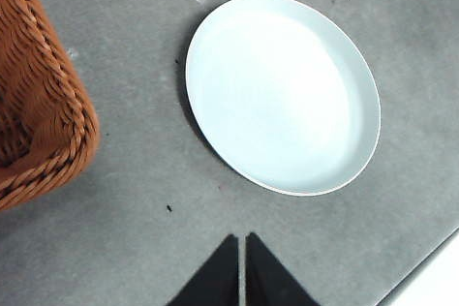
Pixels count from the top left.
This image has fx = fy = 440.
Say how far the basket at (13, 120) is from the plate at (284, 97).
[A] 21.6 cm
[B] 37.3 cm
A
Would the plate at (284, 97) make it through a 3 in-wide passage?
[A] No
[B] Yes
A
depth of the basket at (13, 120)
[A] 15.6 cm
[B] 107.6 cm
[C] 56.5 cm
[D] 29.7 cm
D
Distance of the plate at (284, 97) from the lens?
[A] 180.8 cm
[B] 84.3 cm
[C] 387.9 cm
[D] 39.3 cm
D
